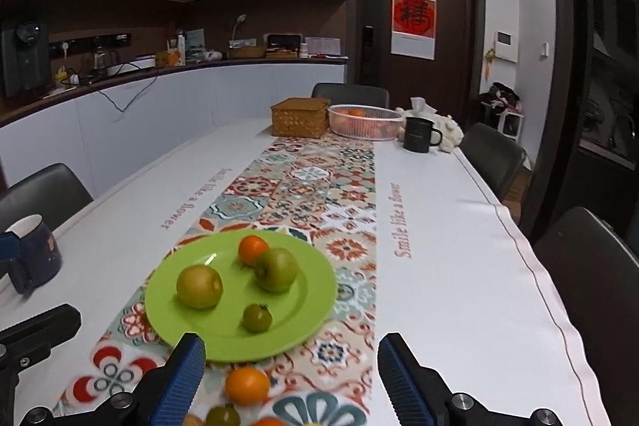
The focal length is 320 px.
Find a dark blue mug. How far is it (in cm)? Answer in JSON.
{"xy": [36, 248], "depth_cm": 34.7}
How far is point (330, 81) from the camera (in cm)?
179.0
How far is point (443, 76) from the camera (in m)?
1.947
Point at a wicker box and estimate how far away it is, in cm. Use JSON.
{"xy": [300, 117], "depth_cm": 91.2}
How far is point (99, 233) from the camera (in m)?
0.489
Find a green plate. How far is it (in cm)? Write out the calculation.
Location: (313, 305)
Edge pixels: (144, 311), (337, 281)
Size in the image = sqrt((337 - 144)^2 + (311 - 281)^2) = 195 px
Actual size ≈ 21.9 cm
Distance = focal length * actual size / size in the image = 320 * 21.9 / 195 = 35.9 cm
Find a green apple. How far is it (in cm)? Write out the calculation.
Location: (275, 269)
Edge pixels: (262, 289), (288, 251)
Size in the image = sqrt((288 - 262)^2 + (289 - 251)^2) = 46 px
Actual size ≈ 5.2 cm
Distance = focal length * actual size / size in the image = 320 * 5.2 / 46 = 36.2 cm
